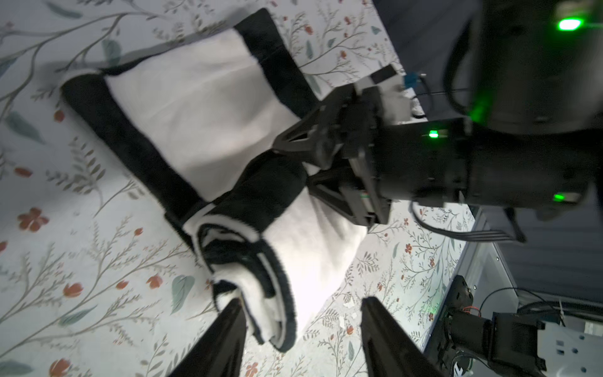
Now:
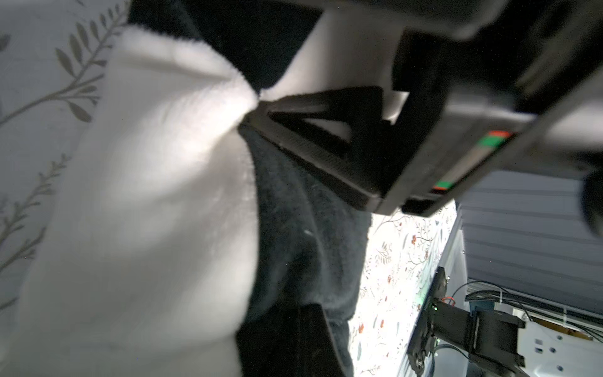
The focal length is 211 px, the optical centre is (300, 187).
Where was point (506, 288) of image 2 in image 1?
[566, 297]
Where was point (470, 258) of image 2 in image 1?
[515, 265]
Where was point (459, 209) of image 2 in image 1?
[480, 213]
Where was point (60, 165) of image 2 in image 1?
[125, 222]
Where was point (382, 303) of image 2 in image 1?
hidden
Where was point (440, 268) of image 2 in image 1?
[458, 276]
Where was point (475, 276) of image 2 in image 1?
[525, 286]
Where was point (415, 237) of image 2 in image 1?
[411, 245]
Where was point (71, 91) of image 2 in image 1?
[129, 186]
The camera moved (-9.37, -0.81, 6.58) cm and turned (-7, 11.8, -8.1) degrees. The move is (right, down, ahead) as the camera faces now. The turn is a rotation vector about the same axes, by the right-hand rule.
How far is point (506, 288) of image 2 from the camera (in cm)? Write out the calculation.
Match in image 1: (566, 297)
Lens distortion: small, but non-square pixels can throw off triangulation
Depth by eye ≈ 60.6 cm
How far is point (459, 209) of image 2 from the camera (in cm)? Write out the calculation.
Match in image 1: (480, 213)
Lens distortion: small
Corrected for the turn = (480, 213) rotated by (7, -11.8, 8.1) degrees = (411, 204)
Parallax in x = 411 − 459 = -48 px
Pixels from centre = 411 − 300 = 111 px
Depth = (focal length × move right − pixels from centre × move ahead) / parallax = (211 × (-9.37) − 111 × 6.58) / (-48) = (-1977.07 − 730.38) / (-48) = -2707.45 / (-48) = 56.4 cm
